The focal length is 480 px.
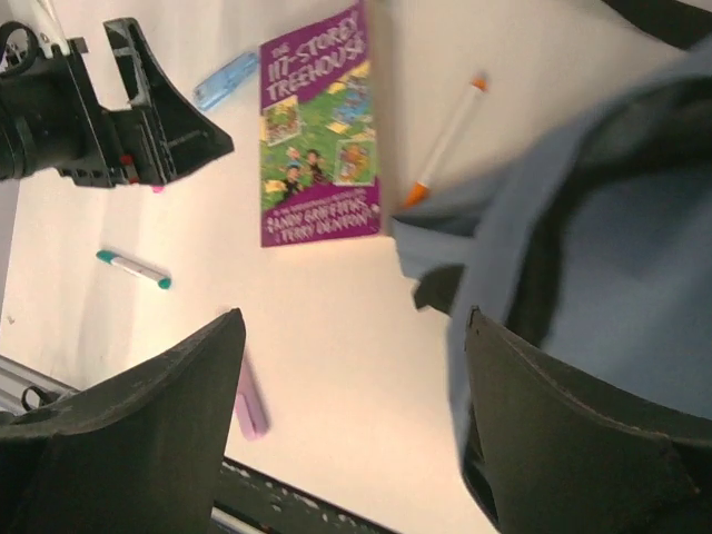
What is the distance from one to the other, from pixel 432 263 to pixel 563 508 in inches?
11.36

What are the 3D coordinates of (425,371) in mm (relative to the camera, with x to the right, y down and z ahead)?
(56, 84, 387)

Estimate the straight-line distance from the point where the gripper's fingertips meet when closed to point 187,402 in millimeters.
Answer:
62

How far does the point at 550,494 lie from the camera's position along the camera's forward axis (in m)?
0.084

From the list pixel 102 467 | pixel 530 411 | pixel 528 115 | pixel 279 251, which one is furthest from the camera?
pixel 279 251

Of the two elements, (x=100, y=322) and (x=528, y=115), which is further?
(x=100, y=322)

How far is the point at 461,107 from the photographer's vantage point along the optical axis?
14.77 inches

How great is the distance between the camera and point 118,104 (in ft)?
1.913

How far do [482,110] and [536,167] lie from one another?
8.9 centimetres

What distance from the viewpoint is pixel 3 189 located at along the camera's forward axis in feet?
2.308

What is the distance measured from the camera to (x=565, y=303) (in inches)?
12.79

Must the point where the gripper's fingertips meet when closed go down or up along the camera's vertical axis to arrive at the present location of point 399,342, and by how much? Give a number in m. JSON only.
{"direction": "down", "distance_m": 0.045}

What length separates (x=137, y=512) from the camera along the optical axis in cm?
7.8

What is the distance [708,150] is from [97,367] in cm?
63.2

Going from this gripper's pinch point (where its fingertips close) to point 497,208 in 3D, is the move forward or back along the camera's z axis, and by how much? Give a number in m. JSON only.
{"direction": "forward", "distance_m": 0.170}

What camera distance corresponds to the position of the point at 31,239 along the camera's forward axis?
65.0 cm

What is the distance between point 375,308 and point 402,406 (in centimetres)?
8.4

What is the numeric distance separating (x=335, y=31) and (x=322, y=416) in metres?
0.334

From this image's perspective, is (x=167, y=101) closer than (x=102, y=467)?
No

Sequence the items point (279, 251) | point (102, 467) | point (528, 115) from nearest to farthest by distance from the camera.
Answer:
point (102, 467) → point (528, 115) → point (279, 251)

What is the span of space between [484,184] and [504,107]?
0.197 ft

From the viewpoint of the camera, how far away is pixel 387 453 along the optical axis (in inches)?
15.74

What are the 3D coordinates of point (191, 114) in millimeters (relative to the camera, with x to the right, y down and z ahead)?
(-113, -106, 331)

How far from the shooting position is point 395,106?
407 mm

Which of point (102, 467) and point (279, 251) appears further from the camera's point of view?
point (279, 251)

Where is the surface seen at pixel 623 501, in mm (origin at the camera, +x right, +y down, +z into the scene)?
(35, 31, 62)

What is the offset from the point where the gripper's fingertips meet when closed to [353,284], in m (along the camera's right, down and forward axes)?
(-0.002, -0.002, 0.271)
